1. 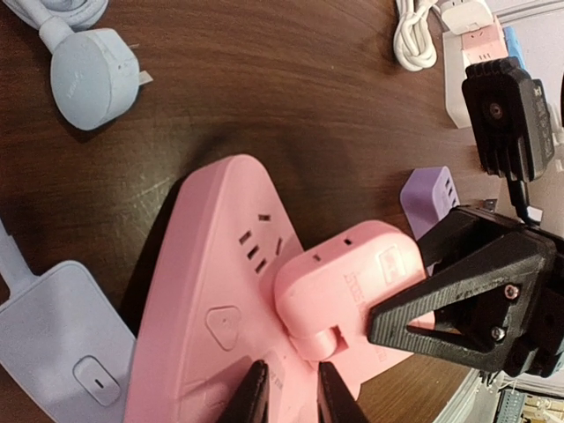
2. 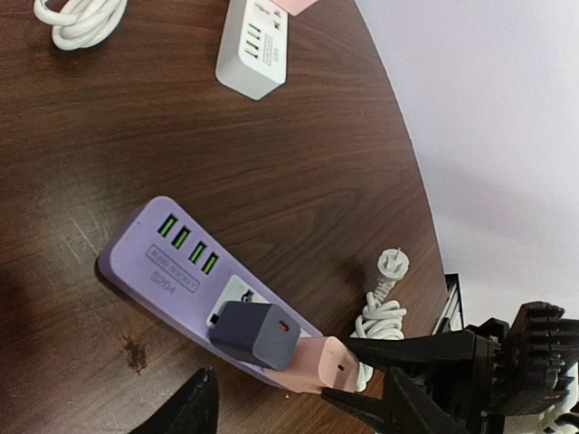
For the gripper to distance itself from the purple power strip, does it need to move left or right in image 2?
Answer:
right
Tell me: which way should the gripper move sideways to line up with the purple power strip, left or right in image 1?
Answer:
right
